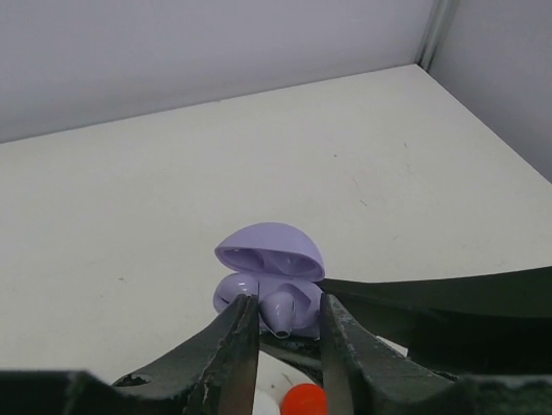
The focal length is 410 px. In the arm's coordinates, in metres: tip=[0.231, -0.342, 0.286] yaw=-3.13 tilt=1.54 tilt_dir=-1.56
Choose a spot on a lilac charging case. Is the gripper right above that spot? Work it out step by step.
Lilac charging case: pixel (274, 260)
Spot straight below the gripper: (287, 307)
Offset right in the image ≈ -0.006 m
Offset up in the image ≈ 0.018 m
Image right, in the arm's axes = (cos(yaw), sin(yaw)) = (cos(-3.13), sin(-3.13)) = (-1.000, -0.012)
Image up, in the arm's axes = (-sin(yaw), cos(yaw)) = (0.012, -1.000)
Move = offset right × image right + offset up × image up = -0.006 × (-1.000, -0.012) + 0.018 × (0.012, -1.000) = (0.006, -0.018) m
Goal = tip + move = (0.231, -0.342) + (0.006, -0.018) = (0.237, -0.360) m
Length of the move = √(0.006² + (-0.018)²) = 0.019 m
Lined up (within 0.02 m)? 0.019 < 0.02, so yes
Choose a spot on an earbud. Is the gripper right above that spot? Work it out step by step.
Earbud: pixel (277, 307)
Spot straight below the gripper: (287, 307)
Offset right in the image ≈ -0.004 m
Offset up in the image ≈ -0.001 m
Image right, in the arm's axes = (cos(yaw), sin(yaw)) = (cos(-3.13), sin(-3.13)) = (-1.000, -0.012)
Image up, in the arm's axes = (-sin(yaw), cos(yaw)) = (0.012, -1.000)
Move = offset right × image right + offset up × image up = -0.004 × (-1.000, -0.012) + (-0.001) × (0.012, -1.000) = (0.004, 0.001) m
Goal = tip + move = (0.231, -0.342) + (0.004, 0.001) = (0.235, -0.341) m
Length of the move = √(0.004² + 0.001²) = 0.004 m
Lined up (within 0.02 m)? 0.004 < 0.02, so yes
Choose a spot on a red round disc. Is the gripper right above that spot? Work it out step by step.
Red round disc: pixel (304, 404)
Spot straight below the gripper: (287, 307)
Offset right in the image ≈ 0.039 m
Offset up in the image ≈ 0.043 m (measured parallel to the ground, though from here the point appears below the landing spot)
Image right, in the arm's axes = (cos(yaw), sin(yaw)) = (cos(-3.13), sin(-3.13)) = (-1.000, -0.012)
Image up, in the arm's axes = (-sin(yaw), cos(yaw)) = (0.012, -1.000)
Move = offset right × image right + offset up × image up = 0.039 × (-1.000, -0.012) + 0.043 × (0.012, -1.000) = (-0.038, -0.043) m
Goal = tip + move = (0.231, -0.342) + (-0.038, -0.043) = (0.193, -0.385) m
Length of the move = √((-0.038)² + (-0.043)²) = 0.057 m
Lined up (within 0.02 m)? 0.057 ≥ 0.02, so no
